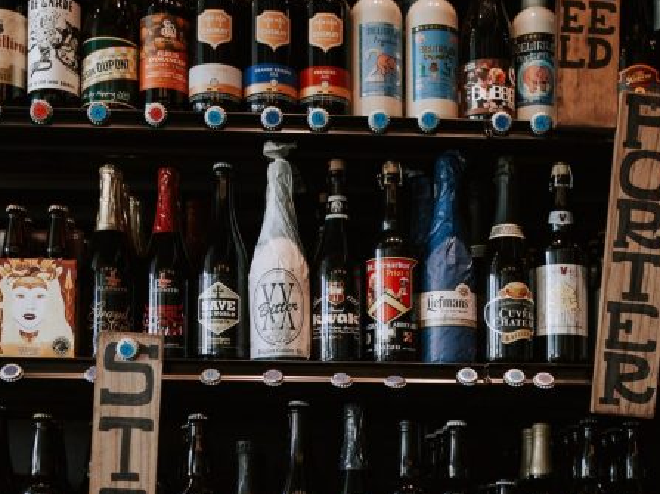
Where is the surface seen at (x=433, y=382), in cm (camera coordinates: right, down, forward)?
(16, 21, 204)

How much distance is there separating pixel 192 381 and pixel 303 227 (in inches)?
22.8

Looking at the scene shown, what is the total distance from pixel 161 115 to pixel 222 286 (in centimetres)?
29

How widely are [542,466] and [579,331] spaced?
0.23 meters

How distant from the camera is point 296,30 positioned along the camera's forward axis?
2.31 metres

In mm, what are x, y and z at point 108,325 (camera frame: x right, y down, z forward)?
(-348, 123, 2127)

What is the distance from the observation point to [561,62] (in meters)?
2.09

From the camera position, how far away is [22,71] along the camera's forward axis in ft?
7.26

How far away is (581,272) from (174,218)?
685 mm

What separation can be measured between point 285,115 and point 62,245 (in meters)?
0.43

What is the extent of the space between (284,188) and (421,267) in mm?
269

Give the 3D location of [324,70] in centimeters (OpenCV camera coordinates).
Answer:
(-1, -29, 221)

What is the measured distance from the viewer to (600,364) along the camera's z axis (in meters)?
2.00

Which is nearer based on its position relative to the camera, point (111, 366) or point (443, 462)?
point (111, 366)

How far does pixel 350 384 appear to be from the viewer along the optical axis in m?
2.03

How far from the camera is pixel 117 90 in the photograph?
218cm

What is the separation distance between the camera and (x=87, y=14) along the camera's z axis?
8.39 ft

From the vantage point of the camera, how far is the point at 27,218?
2.30m

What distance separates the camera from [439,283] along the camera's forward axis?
2.19 m
